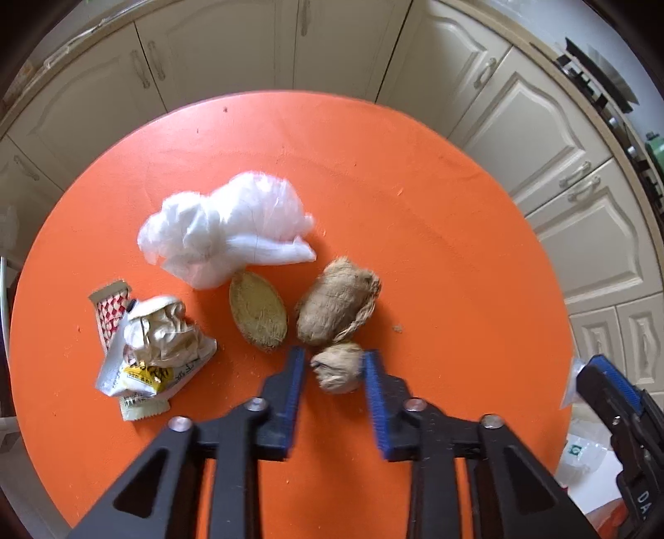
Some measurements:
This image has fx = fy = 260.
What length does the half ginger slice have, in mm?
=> 49 millimetres
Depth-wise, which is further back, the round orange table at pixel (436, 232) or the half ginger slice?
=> The round orange table
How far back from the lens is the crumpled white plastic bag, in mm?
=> 122 millimetres
